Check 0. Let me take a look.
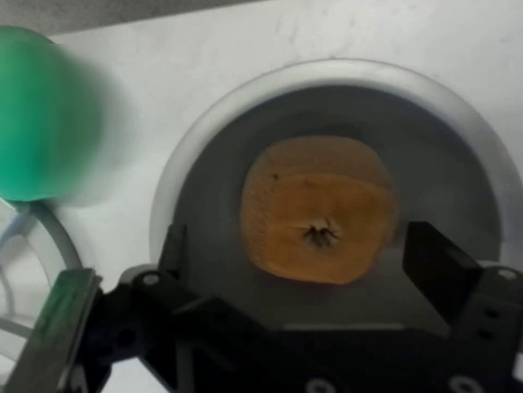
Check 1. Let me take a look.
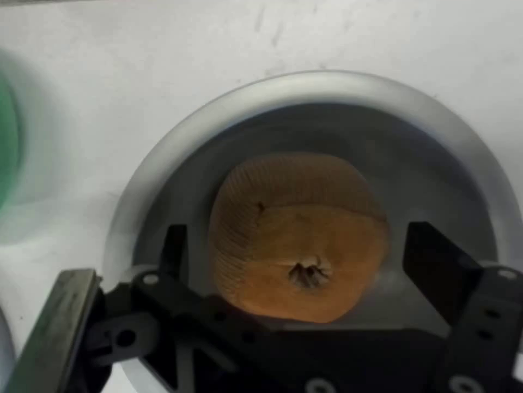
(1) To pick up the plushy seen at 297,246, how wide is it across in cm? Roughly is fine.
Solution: 6 cm
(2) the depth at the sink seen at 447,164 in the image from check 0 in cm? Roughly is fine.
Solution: 17 cm
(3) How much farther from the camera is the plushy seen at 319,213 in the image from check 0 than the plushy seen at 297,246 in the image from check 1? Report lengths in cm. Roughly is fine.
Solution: 3 cm
